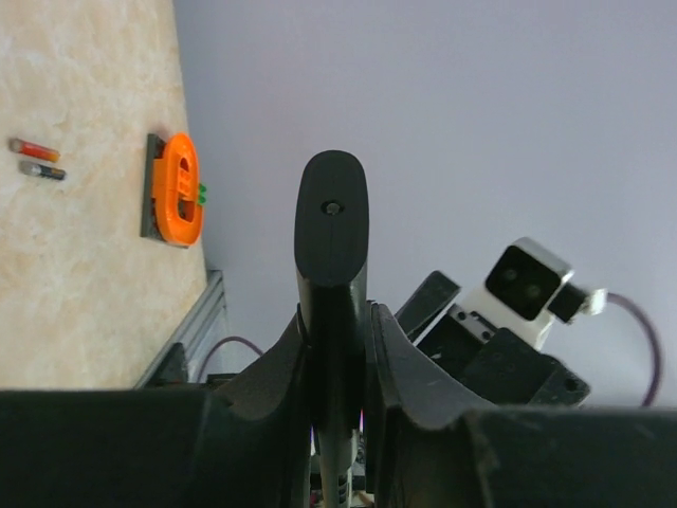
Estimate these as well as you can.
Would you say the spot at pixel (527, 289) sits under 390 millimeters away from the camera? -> Yes.
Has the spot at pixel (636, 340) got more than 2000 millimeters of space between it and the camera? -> No.
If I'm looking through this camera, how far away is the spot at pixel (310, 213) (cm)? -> 9.1 centimeters.
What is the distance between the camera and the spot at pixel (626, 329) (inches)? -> 33.4 inches.
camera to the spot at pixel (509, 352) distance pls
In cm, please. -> 27.9 centimeters.
